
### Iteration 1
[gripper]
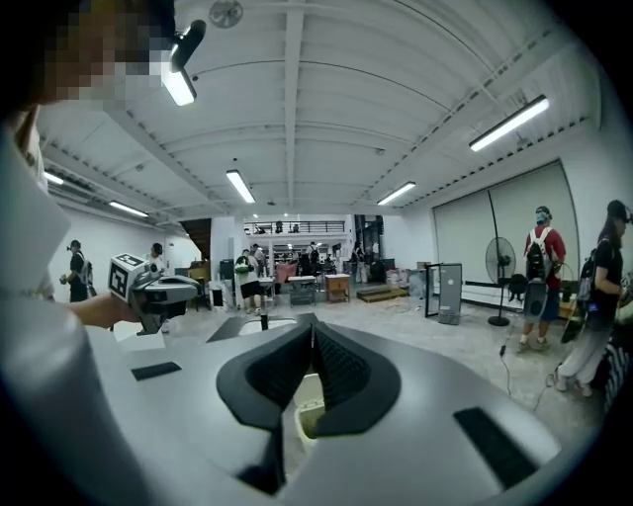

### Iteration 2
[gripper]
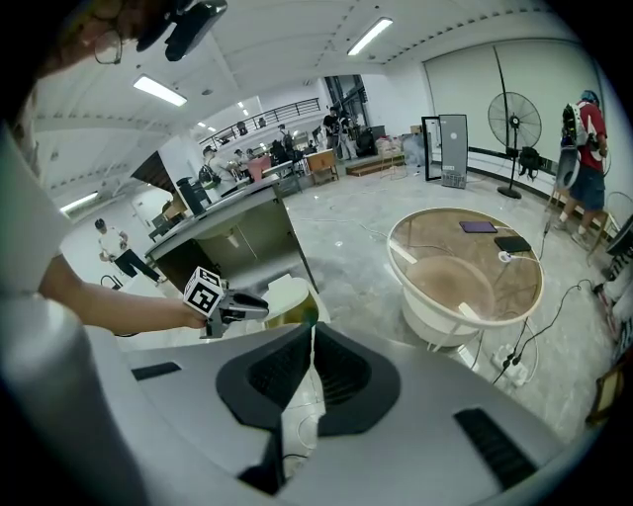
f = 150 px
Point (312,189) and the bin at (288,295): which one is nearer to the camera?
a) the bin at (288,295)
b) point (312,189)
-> a) the bin at (288,295)
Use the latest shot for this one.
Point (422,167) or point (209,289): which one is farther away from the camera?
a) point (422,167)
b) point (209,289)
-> a) point (422,167)
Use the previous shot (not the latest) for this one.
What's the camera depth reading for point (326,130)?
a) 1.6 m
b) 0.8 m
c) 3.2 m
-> a) 1.6 m
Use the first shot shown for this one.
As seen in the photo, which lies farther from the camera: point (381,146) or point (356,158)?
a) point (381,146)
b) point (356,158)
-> b) point (356,158)
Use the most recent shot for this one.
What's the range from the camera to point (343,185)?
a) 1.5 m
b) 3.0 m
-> b) 3.0 m
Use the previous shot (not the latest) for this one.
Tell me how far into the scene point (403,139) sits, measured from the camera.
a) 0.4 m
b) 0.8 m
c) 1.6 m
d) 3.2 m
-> c) 1.6 m
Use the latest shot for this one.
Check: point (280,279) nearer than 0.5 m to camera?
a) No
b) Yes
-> a) No
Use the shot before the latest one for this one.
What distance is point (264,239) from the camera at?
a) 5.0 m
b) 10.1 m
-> a) 5.0 m
